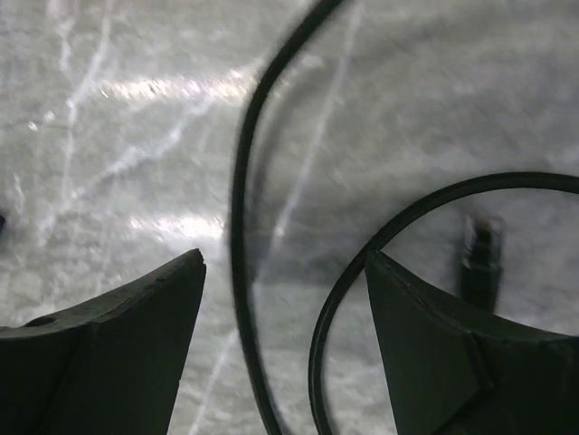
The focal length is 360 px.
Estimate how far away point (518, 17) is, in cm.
12.3
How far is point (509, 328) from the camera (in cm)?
7.1
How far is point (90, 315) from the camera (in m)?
0.079
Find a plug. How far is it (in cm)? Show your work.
Position in the image: (479, 258)
Edge pixels: (461, 261), (501, 266)
Size in pixels = √((501 − 461)² + (266 − 261)²) = 40 px
True size ≈ 1.6 cm
Depth = focal length × true size ÷ size in pixels = 360 × 1.6 ÷ 40 = 14.4 cm
